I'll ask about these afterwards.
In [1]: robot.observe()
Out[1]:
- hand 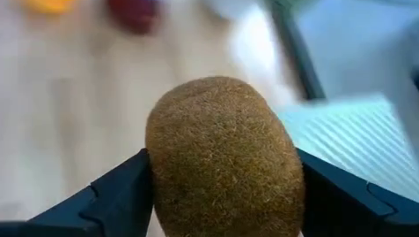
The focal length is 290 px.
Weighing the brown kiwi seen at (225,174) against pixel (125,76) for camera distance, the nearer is the brown kiwi seen at (225,174).
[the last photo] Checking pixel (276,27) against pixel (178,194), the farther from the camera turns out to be pixel (276,27).
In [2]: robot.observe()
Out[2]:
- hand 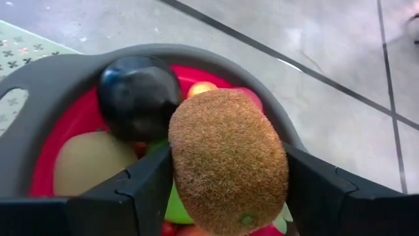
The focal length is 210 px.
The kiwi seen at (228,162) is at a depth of eight centimetres.
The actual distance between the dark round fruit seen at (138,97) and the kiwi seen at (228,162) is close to seven centimetres.
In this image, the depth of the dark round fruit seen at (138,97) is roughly thirteen centimetres.
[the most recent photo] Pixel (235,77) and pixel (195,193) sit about twelve centimetres from each other.
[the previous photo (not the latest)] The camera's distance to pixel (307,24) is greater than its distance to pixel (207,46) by one hundred sixty-two centimetres.
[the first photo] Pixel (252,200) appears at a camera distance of eight centimetres.
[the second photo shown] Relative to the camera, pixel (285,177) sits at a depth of nine centimetres.
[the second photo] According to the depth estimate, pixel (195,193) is eight centimetres from the camera.
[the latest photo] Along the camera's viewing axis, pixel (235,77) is eighteen centimetres out.
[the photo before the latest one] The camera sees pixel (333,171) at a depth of eight centimetres.
